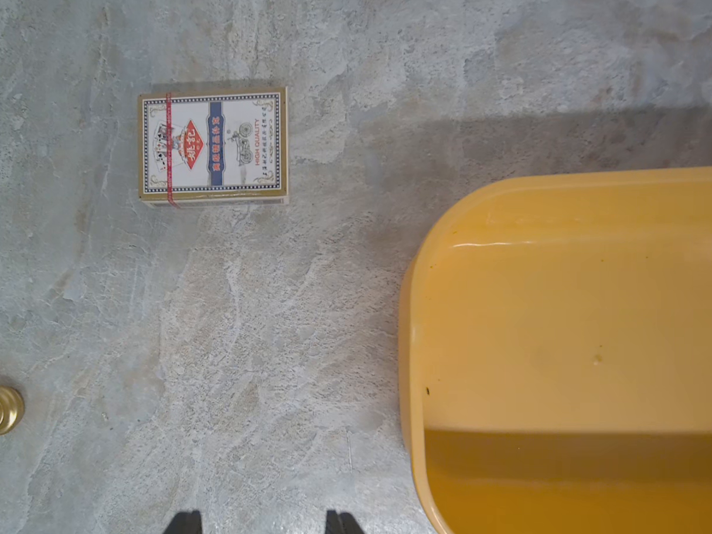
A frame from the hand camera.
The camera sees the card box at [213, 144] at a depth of 21.8 centimetres.
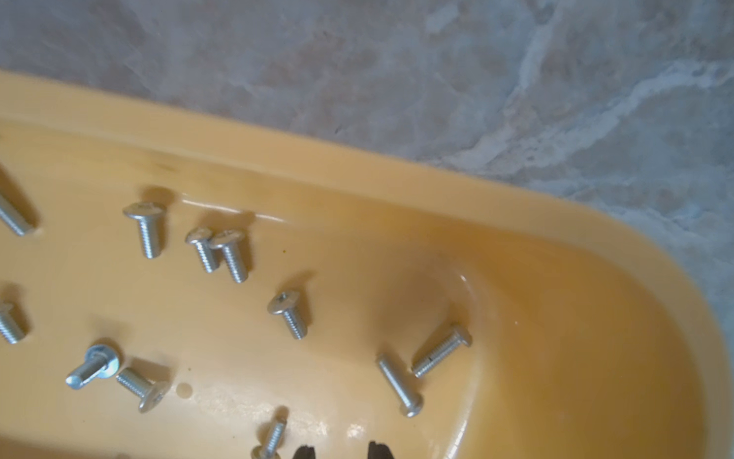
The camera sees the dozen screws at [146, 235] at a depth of 10.3 centimetres.
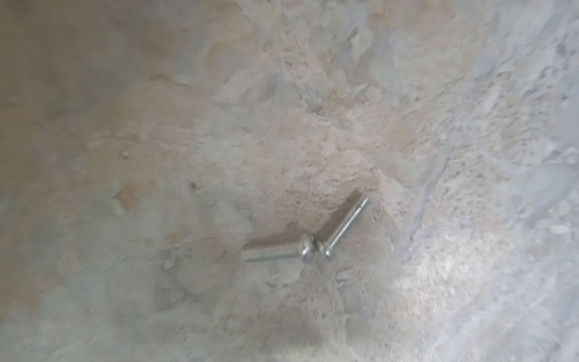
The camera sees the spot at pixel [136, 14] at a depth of 10.0 centimetres.
